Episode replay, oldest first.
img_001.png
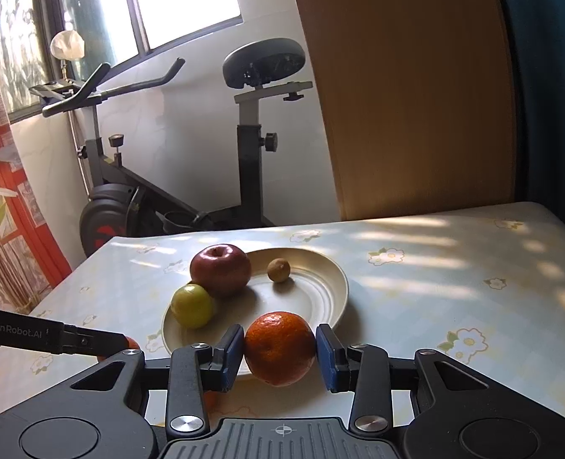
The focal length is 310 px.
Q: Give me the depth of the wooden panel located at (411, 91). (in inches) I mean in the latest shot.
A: Approximately 15.9 inches
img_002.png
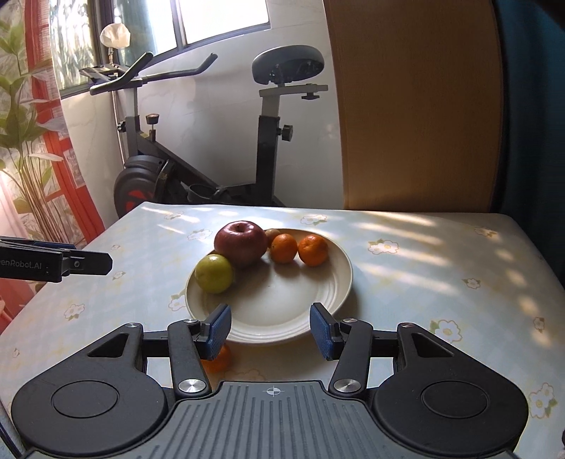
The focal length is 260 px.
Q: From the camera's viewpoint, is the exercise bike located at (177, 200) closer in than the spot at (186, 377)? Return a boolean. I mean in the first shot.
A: False
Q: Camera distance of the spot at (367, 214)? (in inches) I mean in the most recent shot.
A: Approximately 17.2 inches
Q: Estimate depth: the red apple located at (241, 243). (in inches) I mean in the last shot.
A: Approximately 12.7 inches
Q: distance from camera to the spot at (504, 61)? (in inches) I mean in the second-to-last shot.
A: Approximately 13.3 inches
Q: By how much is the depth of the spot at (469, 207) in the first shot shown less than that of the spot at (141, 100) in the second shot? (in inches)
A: 24.4 inches
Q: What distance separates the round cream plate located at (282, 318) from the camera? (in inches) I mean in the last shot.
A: Approximately 10.9 inches
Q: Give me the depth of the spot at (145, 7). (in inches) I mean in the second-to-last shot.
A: Approximately 41.1 inches
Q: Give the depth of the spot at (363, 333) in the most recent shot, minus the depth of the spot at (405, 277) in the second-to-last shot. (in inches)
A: -9.4 inches
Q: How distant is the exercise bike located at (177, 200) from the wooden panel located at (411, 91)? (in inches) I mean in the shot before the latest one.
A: Approximately 30.9 inches
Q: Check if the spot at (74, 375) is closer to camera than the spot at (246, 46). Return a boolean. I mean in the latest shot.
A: True
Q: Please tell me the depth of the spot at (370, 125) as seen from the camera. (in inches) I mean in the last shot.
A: Approximately 15.5 inches
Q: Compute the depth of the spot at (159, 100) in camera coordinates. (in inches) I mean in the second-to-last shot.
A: Approximately 43.7 inches
